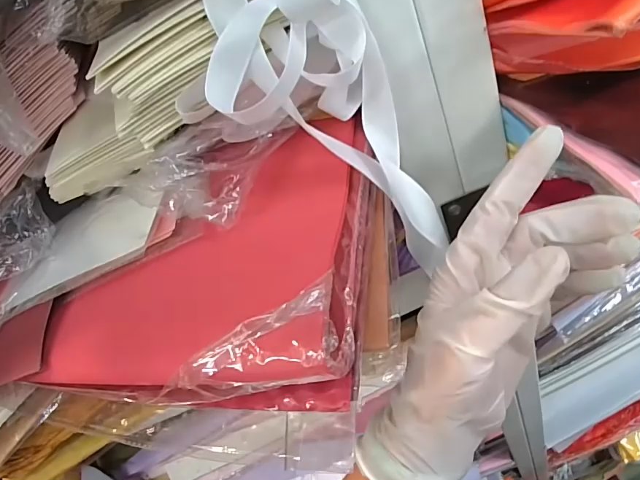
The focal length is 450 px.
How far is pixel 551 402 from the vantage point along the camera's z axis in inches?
32.04

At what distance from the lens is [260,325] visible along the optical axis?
0.18 metres

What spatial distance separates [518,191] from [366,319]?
98 mm

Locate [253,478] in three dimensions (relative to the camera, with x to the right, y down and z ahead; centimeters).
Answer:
(-10.7, 30.0, 52.3)

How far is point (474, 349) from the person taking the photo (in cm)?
17.1

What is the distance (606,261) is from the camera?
19.1 cm

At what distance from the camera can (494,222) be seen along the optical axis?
20.2 centimetres

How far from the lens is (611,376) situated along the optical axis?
74.4 cm

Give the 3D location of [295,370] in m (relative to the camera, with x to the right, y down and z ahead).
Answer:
(-0.011, 0.050, 0.172)

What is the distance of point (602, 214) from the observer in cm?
18.7

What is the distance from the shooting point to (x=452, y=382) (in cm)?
17.9

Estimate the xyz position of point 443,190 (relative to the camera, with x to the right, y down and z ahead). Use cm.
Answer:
(8.5, -3.5, 29.9)

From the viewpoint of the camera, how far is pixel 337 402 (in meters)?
0.19
